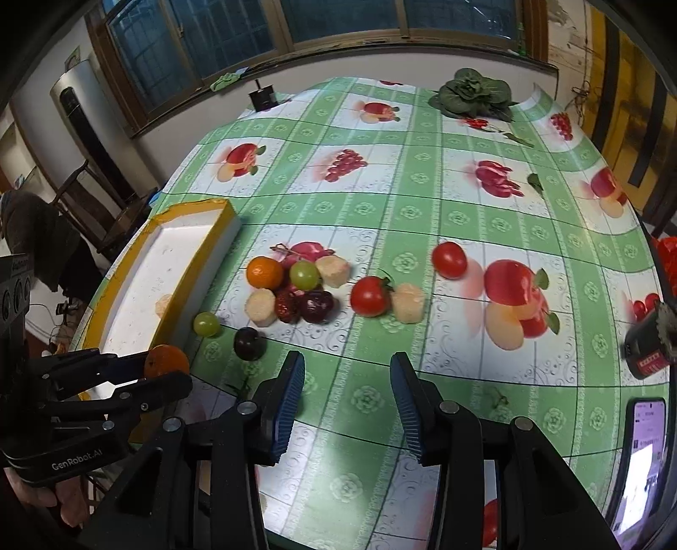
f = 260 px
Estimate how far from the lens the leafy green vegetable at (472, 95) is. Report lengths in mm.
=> 348 mm
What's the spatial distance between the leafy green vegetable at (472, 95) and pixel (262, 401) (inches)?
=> 22.1 in
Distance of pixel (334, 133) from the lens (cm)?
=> 39.9 cm
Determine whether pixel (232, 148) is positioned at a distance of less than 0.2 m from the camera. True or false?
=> false
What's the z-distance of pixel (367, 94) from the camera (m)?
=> 0.444 m
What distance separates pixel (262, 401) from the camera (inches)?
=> 3.2 in
